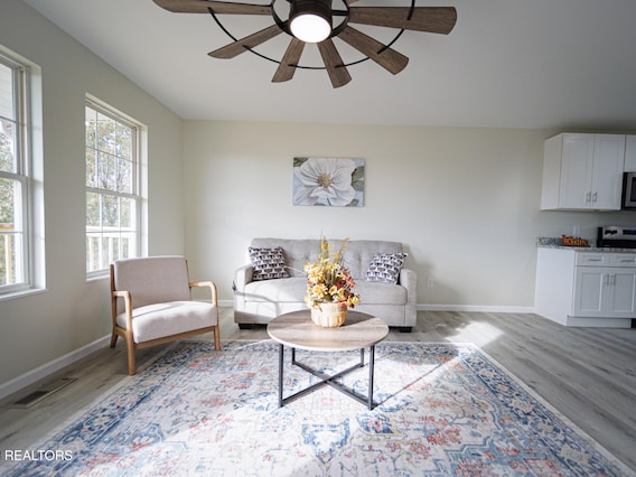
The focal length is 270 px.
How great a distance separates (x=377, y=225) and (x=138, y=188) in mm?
2983

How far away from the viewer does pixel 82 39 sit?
2.30 m

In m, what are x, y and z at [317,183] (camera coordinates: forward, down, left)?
(3.79, -0.77, 0.00)

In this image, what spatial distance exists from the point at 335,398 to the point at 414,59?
2695 millimetres

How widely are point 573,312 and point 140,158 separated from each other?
5447 millimetres

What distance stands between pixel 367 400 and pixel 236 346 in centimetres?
140

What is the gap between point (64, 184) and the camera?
7.37 feet

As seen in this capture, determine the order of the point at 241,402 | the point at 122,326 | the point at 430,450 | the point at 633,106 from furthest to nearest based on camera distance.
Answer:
the point at 633,106 → the point at 122,326 → the point at 241,402 → the point at 430,450

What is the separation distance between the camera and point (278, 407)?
1.72m

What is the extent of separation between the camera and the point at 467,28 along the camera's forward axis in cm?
187

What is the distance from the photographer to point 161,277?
264 centimetres

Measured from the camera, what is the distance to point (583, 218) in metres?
3.66

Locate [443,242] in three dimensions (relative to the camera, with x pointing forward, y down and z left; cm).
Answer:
(378, 6, -179)

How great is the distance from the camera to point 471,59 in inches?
87.1

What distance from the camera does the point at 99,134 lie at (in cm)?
270

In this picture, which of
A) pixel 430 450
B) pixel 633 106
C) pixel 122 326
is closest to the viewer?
pixel 430 450

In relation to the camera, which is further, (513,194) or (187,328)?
(513,194)

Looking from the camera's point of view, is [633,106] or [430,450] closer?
[430,450]

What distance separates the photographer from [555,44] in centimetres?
198

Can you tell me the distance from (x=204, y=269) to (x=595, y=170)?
17.5 ft

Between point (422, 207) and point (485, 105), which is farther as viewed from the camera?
point (422, 207)

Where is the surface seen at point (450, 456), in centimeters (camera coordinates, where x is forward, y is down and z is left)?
(134, 109, -67)

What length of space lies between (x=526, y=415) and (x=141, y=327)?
2.67 metres
